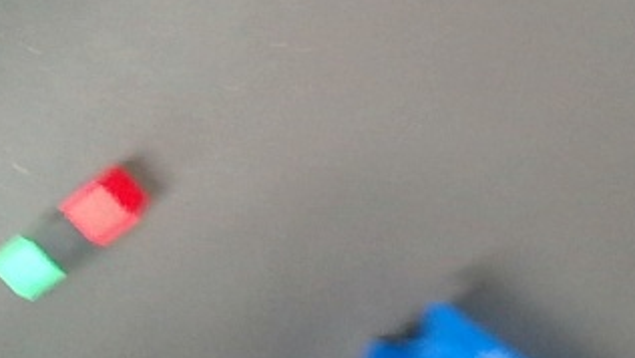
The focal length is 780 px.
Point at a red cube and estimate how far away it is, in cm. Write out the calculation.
Location: (107, 206)
Edge pixels: (87, 183), (127, 230)
Size in the image = sqrt((127 - 87)^2 + (230 - 183)^2) = 62 px
Real size: about 4.1 cm
Distance = focal length * real size / size in the image = 780 * 4.1 / 62 = 51.6 cm
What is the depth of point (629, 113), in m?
0.564
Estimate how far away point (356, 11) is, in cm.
52.8
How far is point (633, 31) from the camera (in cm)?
54.5
